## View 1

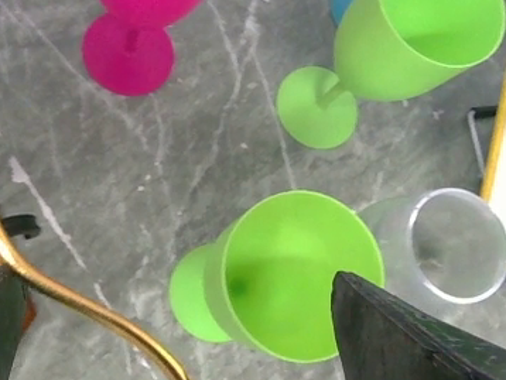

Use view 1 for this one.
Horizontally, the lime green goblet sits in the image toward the right.
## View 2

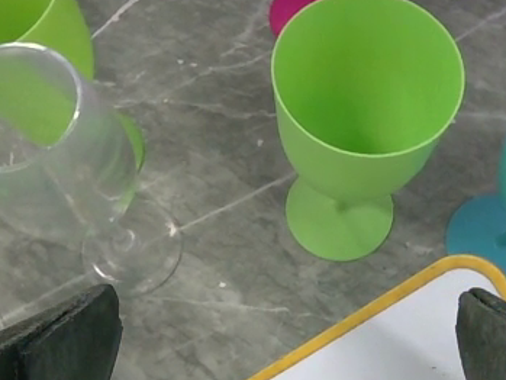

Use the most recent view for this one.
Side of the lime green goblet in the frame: right.
